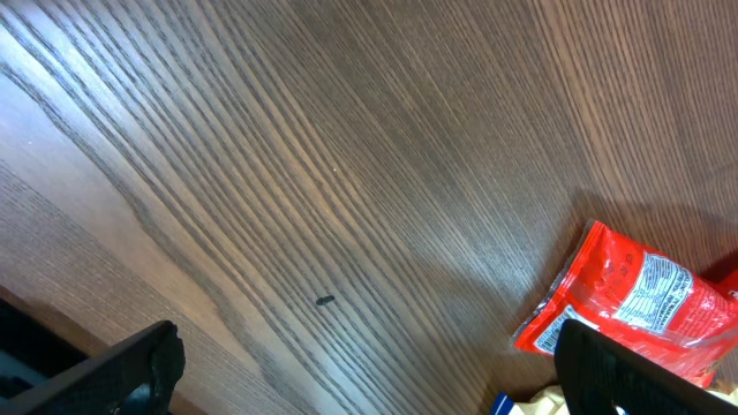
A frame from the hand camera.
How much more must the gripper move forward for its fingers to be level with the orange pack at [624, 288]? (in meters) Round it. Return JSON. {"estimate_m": 0.12}
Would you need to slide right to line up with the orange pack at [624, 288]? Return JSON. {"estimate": true}
